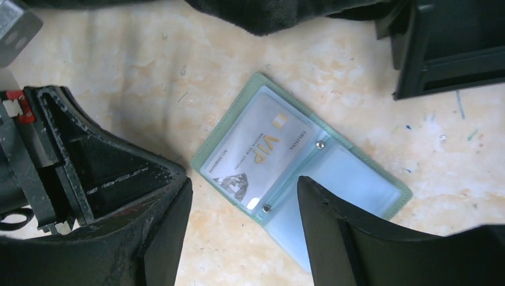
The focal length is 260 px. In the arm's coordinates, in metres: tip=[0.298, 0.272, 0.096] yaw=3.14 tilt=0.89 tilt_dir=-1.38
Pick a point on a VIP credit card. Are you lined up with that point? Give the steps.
VIP credit card: at (267, 137)
Spot straight below the gripper: (266, 168)
Gap right in the picture ≈ 0.001 m
Gap up in the picture ≈ 0.027 m
Picture right, in the arm's axes = (cos(yaw), sin(yaw)) = (cos(3.14), sin(3.14)) = (-1.000, 0.002)
Picture up, in the arm's axes = (-sin(yaw), cos(yaw)) = (-0.002, -1.000)
Move = gap right × picture right + gap up × picture up = 0.001 × (-1.000, 0.002) + 0.027 × (-0.002, -1.000) = (-0.001, -0.027) m
Goal = tip + move = (0.298, 0.272) + (-0.001, -0.027) = (0.297, 0.245) m
Distance to move = √((-0.001)² + (-0.027)²) = 0.027 m
Lined up (within 0.02 m)? 0.027 ≥ 0.02, so no
